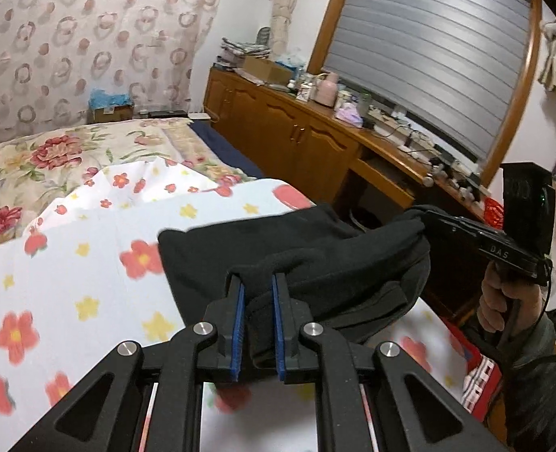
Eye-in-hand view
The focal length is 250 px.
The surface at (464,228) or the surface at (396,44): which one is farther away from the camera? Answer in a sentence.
Comparing the surface at (396,44) and the surface at (464,228), the more distant object is the surface at (396,44).
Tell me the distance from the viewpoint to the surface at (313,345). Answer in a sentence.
In this image, the depth of the surface at (313,345) is roughly 0.071 m.
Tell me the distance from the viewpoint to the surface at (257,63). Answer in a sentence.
In camera coordinates, the surface at (257,63) has a depth of 1.490 m.
